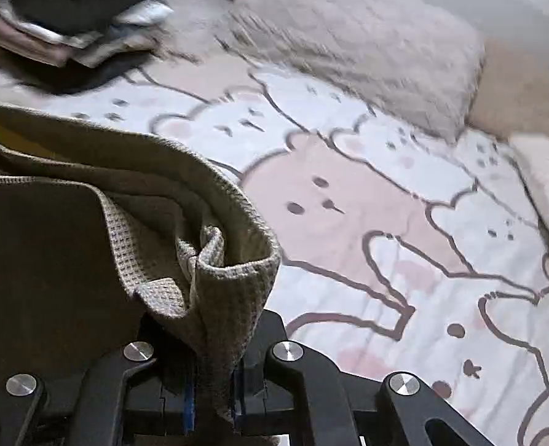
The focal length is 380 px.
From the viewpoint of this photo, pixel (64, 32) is 0.495 m away.
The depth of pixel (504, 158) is 0.809 m.
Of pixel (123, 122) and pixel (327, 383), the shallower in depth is pixel (327, 383).
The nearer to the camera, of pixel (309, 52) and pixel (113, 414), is pixel (113, 414).
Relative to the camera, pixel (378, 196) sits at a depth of 0.570 m.
